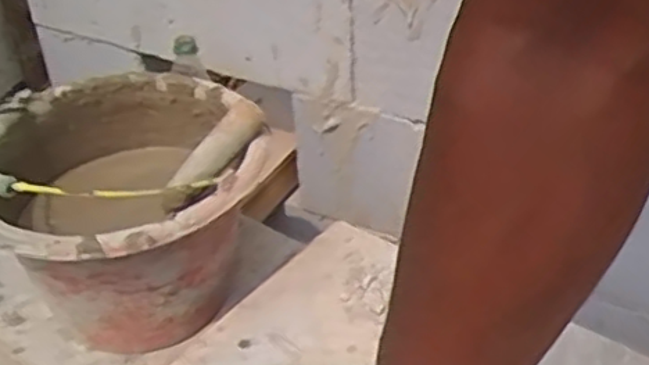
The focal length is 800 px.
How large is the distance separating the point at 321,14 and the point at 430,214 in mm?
798

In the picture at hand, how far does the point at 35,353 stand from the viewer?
2.869ft

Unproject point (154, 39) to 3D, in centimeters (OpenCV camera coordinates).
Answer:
(-26.0, -21.9, 124.1)

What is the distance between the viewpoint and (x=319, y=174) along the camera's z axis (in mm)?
1217

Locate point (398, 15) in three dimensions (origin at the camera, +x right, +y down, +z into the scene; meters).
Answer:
(0.092, -0.207, 0.992)

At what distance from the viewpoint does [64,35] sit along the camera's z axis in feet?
4.317

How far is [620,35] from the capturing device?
0.830ft

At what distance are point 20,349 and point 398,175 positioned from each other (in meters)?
0.519

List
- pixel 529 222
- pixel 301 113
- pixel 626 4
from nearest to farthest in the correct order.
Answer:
pixel 626 4, pixel 529 222, pixel 301 113

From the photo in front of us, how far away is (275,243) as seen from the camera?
3.282 ft

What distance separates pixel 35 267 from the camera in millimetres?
767

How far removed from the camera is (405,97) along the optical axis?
1061mm

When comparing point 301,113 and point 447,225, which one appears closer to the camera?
point 447,225

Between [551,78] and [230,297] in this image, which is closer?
[551,78]

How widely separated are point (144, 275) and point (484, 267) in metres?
0.517

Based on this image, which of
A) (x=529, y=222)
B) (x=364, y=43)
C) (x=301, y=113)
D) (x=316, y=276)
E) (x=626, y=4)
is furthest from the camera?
(x=301, y=113)

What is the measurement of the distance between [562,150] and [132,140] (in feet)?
2.392

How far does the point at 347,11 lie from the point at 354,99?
0.132 metres

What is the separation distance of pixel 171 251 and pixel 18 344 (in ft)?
0.826

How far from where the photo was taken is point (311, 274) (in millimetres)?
876

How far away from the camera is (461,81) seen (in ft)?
0.953

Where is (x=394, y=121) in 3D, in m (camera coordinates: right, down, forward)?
(0.096, -0.083, 1.090)

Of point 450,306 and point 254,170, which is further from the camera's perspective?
point 254,170
